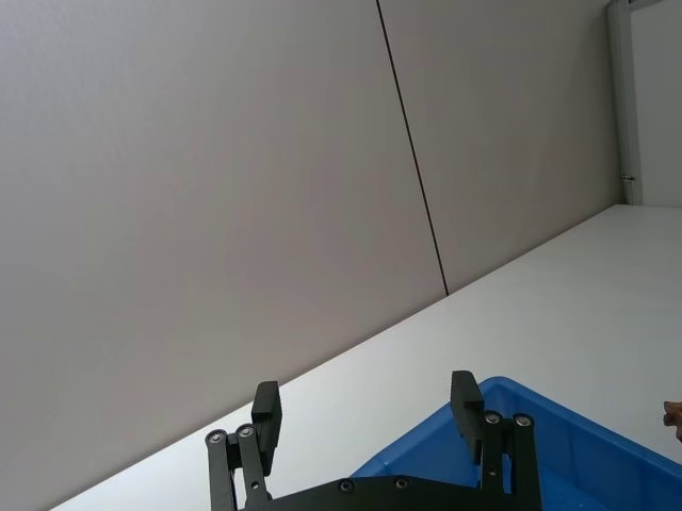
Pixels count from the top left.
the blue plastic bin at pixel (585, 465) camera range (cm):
28.7
